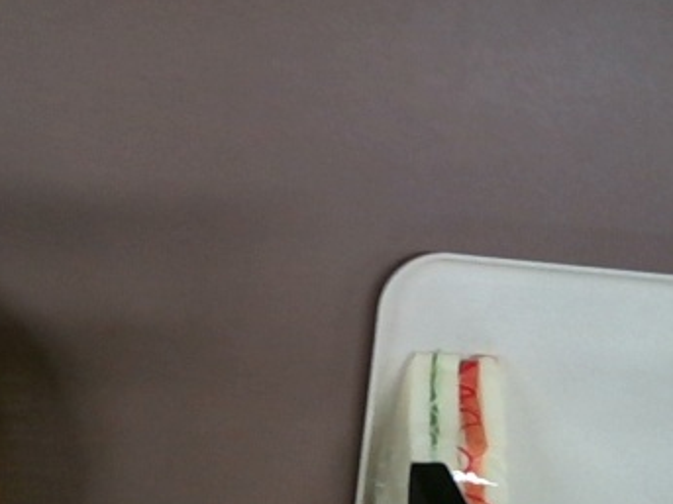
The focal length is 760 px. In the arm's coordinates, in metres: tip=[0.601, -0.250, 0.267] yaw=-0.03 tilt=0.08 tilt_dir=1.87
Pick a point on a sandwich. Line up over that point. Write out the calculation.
Sandwich: at (448, 428)
Going straight down, the gripper lands at: (273, 273)
Error right in the picture ≈ 0.093 m
Error up in the picture ≈ -0.081 m
Picture right, in the arm's axes = (cos(yaw), sin(yaw)) = (cos(-0.03), sin(-0.03)) = (1.000, -0.030)
Picture up, in the arm's axes = (-sin(yaw), cos(yaw)) = (0.030, 1.000)
Move = error right * picture right + error up * picture up = 0.093 * (1.000, -0.030) + (-0.081) * (0.030, 1.000) = (0.091, -0.084) m
Target = tip + move = (0.601, -0.250) + (0.091, -0.084) = (0.692, -0.334) m
Distance to move = sqrt(0.091^2 + (-0.084)^2) = 0.124 m
Lined up before moving (within 0.02 m)? 0.124 >= 0.02, so no
